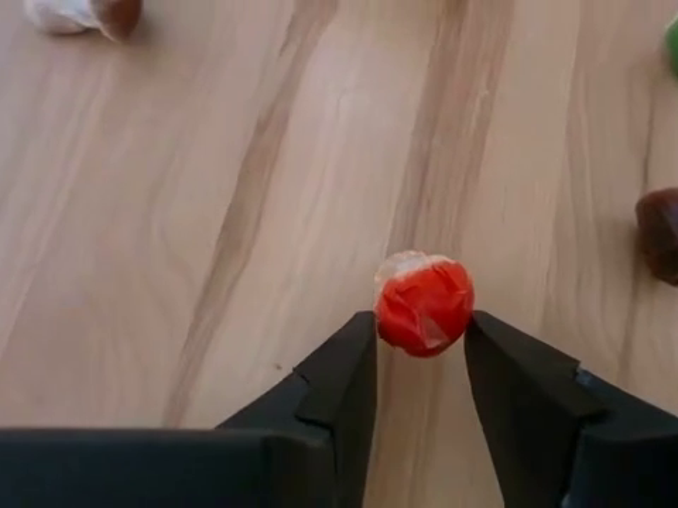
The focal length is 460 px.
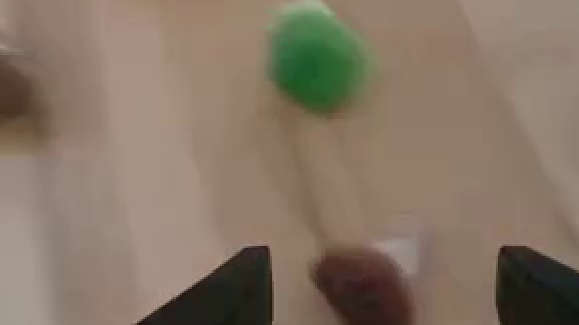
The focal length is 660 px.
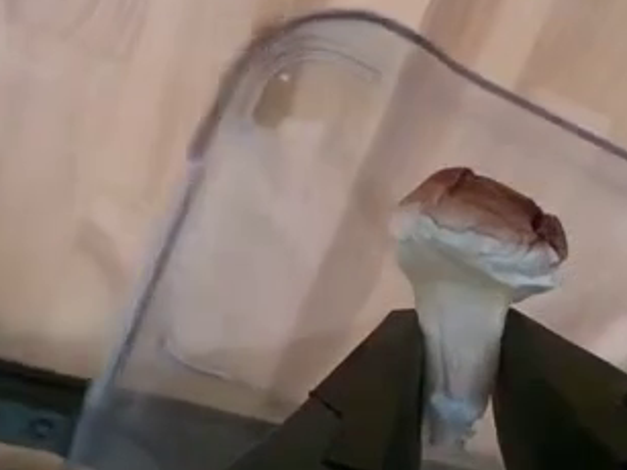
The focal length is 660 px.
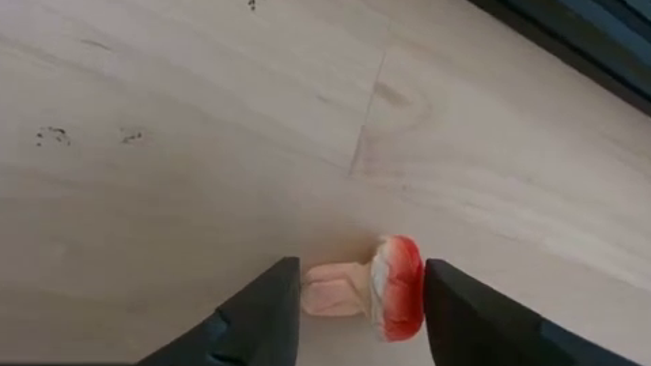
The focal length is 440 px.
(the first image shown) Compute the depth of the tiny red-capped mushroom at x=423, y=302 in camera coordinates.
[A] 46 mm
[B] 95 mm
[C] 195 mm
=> [B]
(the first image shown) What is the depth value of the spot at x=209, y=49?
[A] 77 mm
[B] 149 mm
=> [B]
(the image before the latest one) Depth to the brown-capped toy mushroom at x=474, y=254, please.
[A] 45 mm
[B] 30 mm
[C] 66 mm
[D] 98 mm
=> [D]
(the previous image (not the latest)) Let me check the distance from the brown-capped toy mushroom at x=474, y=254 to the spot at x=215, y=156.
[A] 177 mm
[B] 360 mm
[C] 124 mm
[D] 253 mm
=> [A]
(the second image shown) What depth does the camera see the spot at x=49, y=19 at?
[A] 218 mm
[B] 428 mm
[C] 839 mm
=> [A]
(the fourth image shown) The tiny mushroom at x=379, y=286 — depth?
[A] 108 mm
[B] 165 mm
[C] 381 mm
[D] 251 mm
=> [A]
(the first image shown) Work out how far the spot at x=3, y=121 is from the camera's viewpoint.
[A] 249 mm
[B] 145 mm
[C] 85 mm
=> [B]
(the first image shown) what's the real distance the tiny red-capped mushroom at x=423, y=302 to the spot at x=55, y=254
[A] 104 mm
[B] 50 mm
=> [A]
